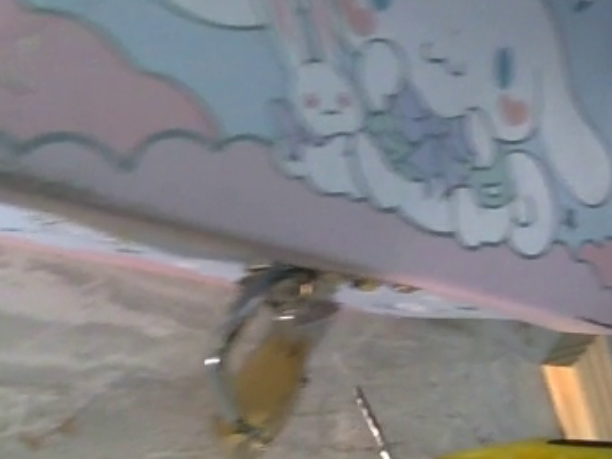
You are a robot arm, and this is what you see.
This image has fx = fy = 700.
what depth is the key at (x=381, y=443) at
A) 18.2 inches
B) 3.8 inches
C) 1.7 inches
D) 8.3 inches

D

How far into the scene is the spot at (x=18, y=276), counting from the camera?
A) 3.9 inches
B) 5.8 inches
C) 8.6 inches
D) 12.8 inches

B

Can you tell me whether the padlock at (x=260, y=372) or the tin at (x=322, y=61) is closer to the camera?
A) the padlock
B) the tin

B

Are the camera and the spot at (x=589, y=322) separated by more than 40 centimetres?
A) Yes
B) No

B

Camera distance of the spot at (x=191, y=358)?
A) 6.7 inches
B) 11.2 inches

A

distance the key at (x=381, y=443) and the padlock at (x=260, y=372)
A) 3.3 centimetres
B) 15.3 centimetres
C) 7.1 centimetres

C

